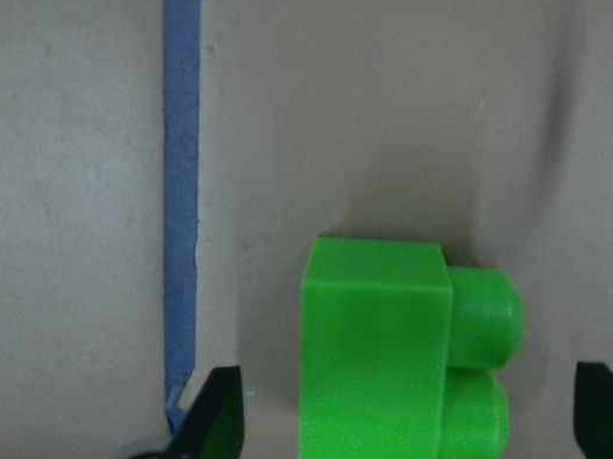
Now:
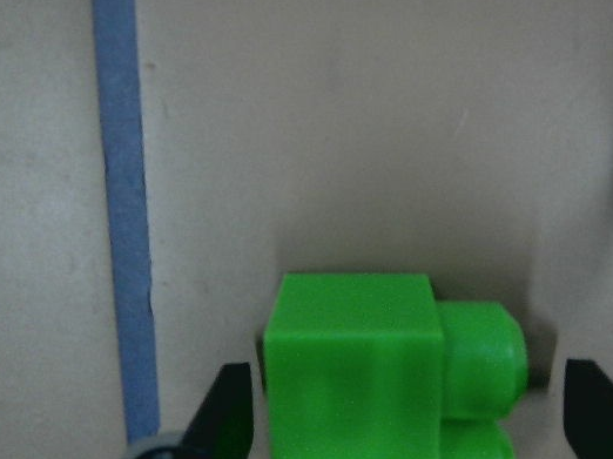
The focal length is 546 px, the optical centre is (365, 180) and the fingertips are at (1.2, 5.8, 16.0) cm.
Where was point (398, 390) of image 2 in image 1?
[412, 335]
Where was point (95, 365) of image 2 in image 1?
[142, 309]
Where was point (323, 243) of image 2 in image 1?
[350, 212]
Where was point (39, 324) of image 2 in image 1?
[95, 270]
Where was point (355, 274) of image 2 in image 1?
[376, 240]
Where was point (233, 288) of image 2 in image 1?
[268, 247]
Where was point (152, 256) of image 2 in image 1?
[199, 215]
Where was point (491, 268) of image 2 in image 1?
[495, 241]
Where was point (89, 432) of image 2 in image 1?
[132, 370]
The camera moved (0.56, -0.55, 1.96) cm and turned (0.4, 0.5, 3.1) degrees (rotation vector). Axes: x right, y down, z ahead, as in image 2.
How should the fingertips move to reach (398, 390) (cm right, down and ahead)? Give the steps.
Match in image 1: (412, 335)
Lens distortion: small
Corrected for the turn = (412, 335) rotated by (-0.4, -0.5, -3.1) degrees = (416, 336)
Shift in y = 336 − 390 = -54 px
Pixels from centre = 336 − 180 = 156 px
Depth = (focal length × move down − pixels from centre × move ahead) ÷ shift = (546 × (-0.55) − 156 × 1.96) ÷ (-54) = (-300.3 − 305.76) ÷ (-54) = -606.06 ÷ (-54) = 11.2 cm
Right of the camera = (x − centre x) × depth ÷ focal length = (398 − 365) × 11.2 ÷ 546 = 0.7 cm
Down from the camera = (y − centre y) × depth ÷ focal length = (390 − 180) × 11.2 ÷ 546 = 4.3 cm
Offset = (right, down, depth) − fingertips = (0.7, 4.3, 11.2) − (1.2, 5.8, 16.0) = (-0.5, -1.5, -4.8) cm
Is that point where the fingertips would close? no
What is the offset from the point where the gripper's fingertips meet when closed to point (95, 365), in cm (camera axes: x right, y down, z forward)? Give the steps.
Match in image 1: (142, 309)
Lens distortion: small
Corrected for the turn = (142, 309) rotated by (-0.4, -0.5, -3.1) degrees = (143, 326)
Shift in x = 143 − 95 = 48 px
Pixels from centre = 143 − 365 = -222 px
Depth = (focal length × move right − pixels from centre × move ahead) ÷ shift = (546 × 0.56 − (-222) × 1.96) ÷ 48 = (305.76 − (-435.12)) ÷ 48 = 740.88 ÷ 48 = 15.4 cm
Right of the camera = (x − centre x) × depth ÷ focal length = (95 − 365) × 15.4 ÷ 546 = -7.6 cm
Down from the camera = (y − centre y) × depth ÷ focal length = (365 − 180) × 15.4 ÷ 546 = 5.2 cm
Offset = (right, down, depth) − fingertips = (-7.6, 5.2, 15.4) − (1.2, 5.8, 16.0) = (-8.8, -0.6, -0.6) cm
Is that point where the fingertips would close? no
